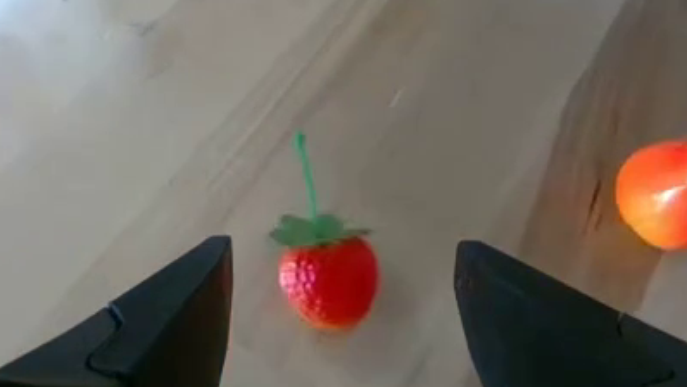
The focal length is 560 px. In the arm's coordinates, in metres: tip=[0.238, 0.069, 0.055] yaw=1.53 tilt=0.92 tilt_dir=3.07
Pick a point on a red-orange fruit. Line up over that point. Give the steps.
Red-orange fruit: pixel (682, 192)
Where the gripper would land: (322, 342)
Offset right in the picture ≈ 0.094 m
Offset up in the picture ≈ 0.032 m
Picture right, in the arm's axes = (cos(yaw), sin(yaw)) = (cos(1.53), sin(1.53)) = (0.041, 0.999)
Picture up, in the arm's axes = (-sin(yaw), cos(yaw)) = (-0.999, 0.041)
Move = offset right × picture right + offset up × picture up = 0.094 × (0.041, 0.999) + 0.032 × (-0.999, 0.041) = (-0.028, 0.095) m
Target = tip + move = (0.238, 0.069) + (-0.028, 0.095) = (0.210, 0.164) m
Length of the move = √((-0.028)² + 0.095²) = 0.099 m
Lined up before the move (within 0.02 m)? 0.099 ≥ 0.02, so no
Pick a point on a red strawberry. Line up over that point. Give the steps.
Red strawberry: pixel (328, 279)
Where the gripper would land: (322, 342)
Offset right in the picture ≈ 0.001 m
Offset up in the picture ≈ 0.012 m
Picture right, in the arm's axes = (cos(yaw), sin(yaw)) = (cos(1.53), sin(1.53)) = (0.041, 0.999)
Picture up, in the arm's axes = (-sin(yaw), cos(yaw)) = (-0.999, 0.041)
Move = offset right × picture right + offset up × picture up = 0.001 × (0.041, 0.999) + 0.012 × (-0.999, 0.041) = (-0.012, 0.001) m
Target = tip + move = (0.238, 0.069) + (-0.012, 0.001) = (0.226, 0.070) m
Length of the move = √((-0.012)² + 0.001²) = 0.012 m
Lined up before the move (within 0.02 m)? 0.012 < 0.02, so yes
